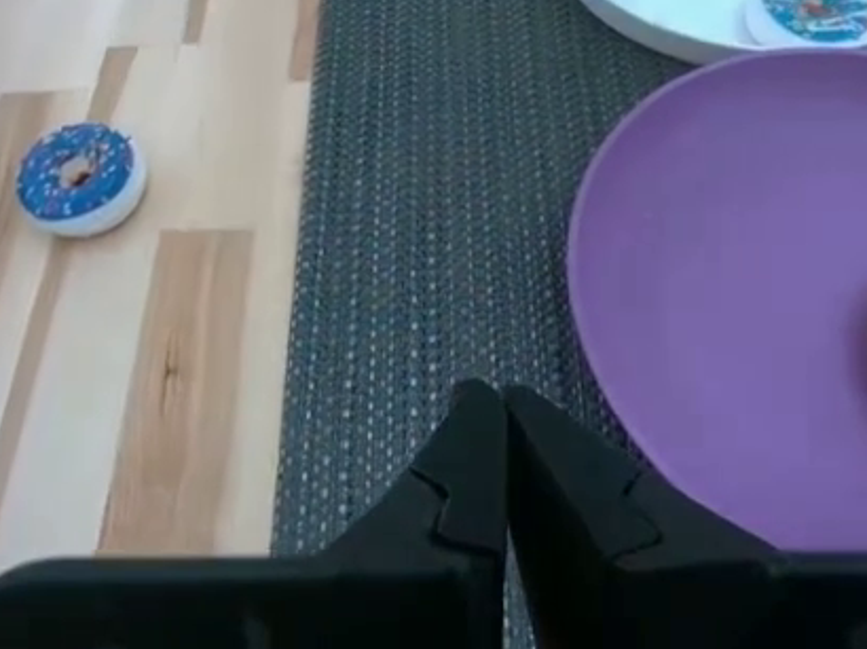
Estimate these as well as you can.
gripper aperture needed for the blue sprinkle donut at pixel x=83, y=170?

approx. 47 mm

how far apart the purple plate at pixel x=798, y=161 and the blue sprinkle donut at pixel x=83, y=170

approx. 277 mm

